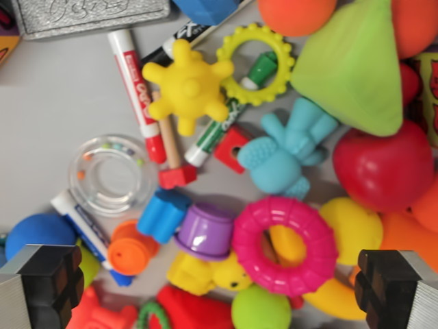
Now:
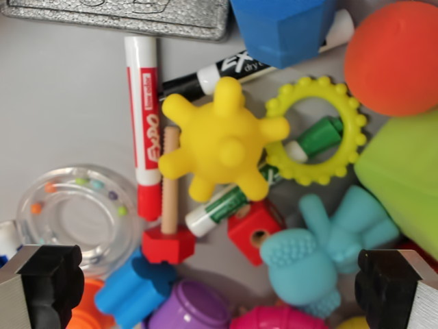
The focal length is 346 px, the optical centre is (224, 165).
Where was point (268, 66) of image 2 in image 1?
[209, 26]
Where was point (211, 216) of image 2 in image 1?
[202, 149]
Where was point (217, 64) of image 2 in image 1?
[174, 35]
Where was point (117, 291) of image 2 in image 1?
[149, 216]
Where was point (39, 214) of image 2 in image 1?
[84, 179]
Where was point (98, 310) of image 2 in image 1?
[141, 233]
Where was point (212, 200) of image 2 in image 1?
[199, 136]
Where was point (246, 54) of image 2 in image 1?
[191, 22]
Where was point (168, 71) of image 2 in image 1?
[143, 51]
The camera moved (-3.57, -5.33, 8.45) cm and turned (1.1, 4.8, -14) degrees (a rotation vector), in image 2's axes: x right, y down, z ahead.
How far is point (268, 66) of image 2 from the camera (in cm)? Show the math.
Match in image 1: (209, 26)
Lens distortion: small
Without the rotation = (209, 26) rotated by (-1.1, -4.8, 14) degrees = (214, 30)
Disparity in x = 214 − 268 = -54 px
Pixels from centre = 214 − 224 = -10 px
Depth = (focal length × move right − pixels from centre × move ahead) / disparity = (346 × (-3.57) − (-10) × 8.45) / (-54) = (-1235.22 − (-84.5)) / (-54) = -1150.72 / (-54) = 21.3 cm
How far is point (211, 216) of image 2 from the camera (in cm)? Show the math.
Match in image 1: (202, 149)
Lens distortion: small
Without the rotation = (202, 149) rotated by (-1.1, -4.8, 14) degrees = (177, 147)
Disparity in y = 147 − 216 = -69 px
Pixels from centre = 147 − 165 = -18 px
Depth = (focal length × move down − pixels from centre × move ahead) / disparity = (346 × (-5.33) − (-18) × 8.45) / (-69) = (-1844.18 − (-152.1)) / (-69) = -1692.08 / (-69) = 24.5 cm
